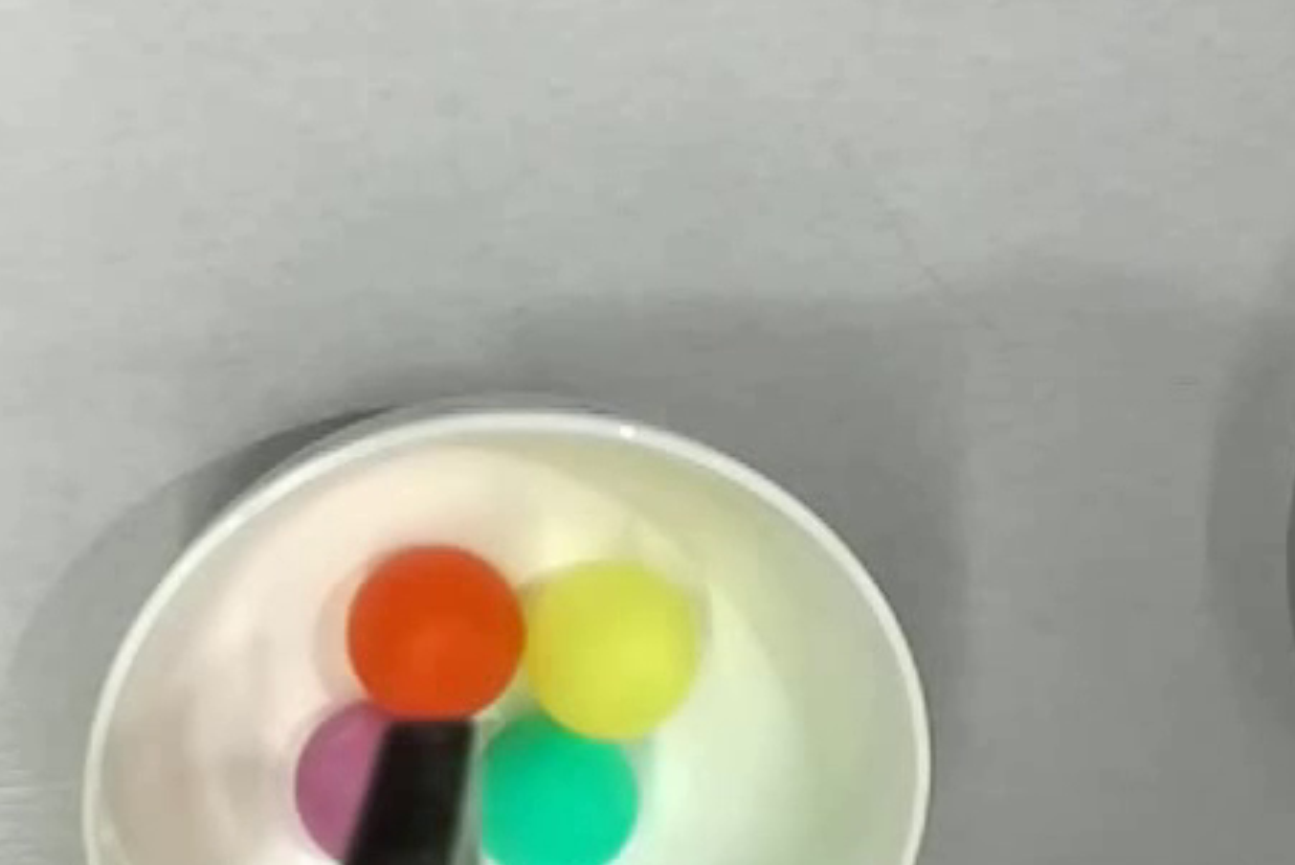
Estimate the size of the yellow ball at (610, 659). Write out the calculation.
Physical size ≈ 3.9 cm
Edge pixels: (607, 736), (616, 561)
Apparent size = √((616 − 607)² + (736 − 561)²) = 175 px
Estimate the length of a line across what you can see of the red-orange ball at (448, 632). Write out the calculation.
Physical size ≈ 3.8 cm
Edge pixels: (348, 632), (524, 632)
Apparent size = 524 − 348 = 176 px
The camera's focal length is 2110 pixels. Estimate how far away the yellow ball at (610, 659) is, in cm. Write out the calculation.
Distance from the camera = focal length × physical size ÷ apparent size = 2110 × 3.9 ÷ 175 = 47.0 cm
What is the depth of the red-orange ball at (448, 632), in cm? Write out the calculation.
Distance from the camera = focal length × physical size ÷ apparent size = 2110 × 3.8 ÷ 176 = 45.6 cm
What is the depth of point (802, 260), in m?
0.48
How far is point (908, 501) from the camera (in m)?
0.51
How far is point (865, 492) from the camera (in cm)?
50.5
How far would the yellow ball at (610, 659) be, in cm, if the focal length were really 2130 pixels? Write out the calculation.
Distance from the camera = focal length × physical size ÷ apparent size = 2130 × 3.9 ÷ 175 = 47.5 cm
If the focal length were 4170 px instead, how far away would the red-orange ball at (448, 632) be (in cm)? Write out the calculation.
Distance from the camera = focal length × physical size ÷ apparent size = 4170 × 3.8 ÷ 176 = 90.0 cm
